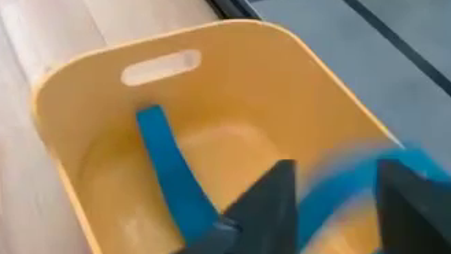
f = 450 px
> Does the yellow-orange basket at pixel [209, 137] appear on the left or right relative to the tool tip?
Left
> How far into the scene is the yellow-orange basket at pixel [209, 137], counting from the camera, in mm?
Approximately 292 mm
